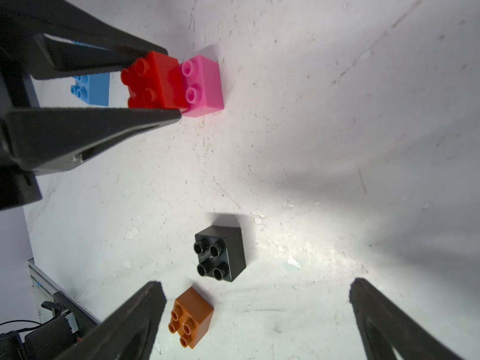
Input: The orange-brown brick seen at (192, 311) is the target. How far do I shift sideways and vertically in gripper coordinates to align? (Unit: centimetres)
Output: left 5.5, then down 9.3
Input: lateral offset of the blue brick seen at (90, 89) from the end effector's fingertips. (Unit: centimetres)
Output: left 17.3
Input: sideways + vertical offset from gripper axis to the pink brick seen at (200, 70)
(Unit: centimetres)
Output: left 3.6, then up 8.6
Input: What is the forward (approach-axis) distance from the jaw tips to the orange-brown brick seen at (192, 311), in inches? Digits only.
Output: 1.9
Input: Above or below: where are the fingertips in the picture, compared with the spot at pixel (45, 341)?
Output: above
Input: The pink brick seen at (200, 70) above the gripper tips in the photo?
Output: yes
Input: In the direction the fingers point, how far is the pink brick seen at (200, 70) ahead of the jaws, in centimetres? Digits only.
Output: 8.3
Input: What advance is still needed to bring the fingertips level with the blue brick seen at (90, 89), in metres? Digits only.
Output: 0.163
